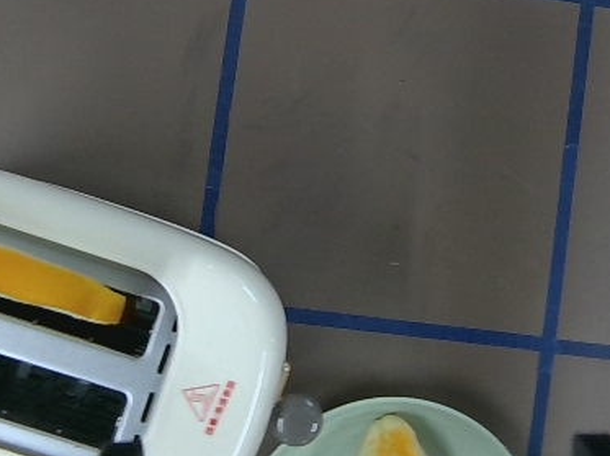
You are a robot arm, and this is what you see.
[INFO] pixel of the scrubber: Scrubber not visible.
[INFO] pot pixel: No pot in view.
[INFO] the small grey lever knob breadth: 2.3 centimeters.
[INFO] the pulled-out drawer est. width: Can't see any pulled-out drawer.
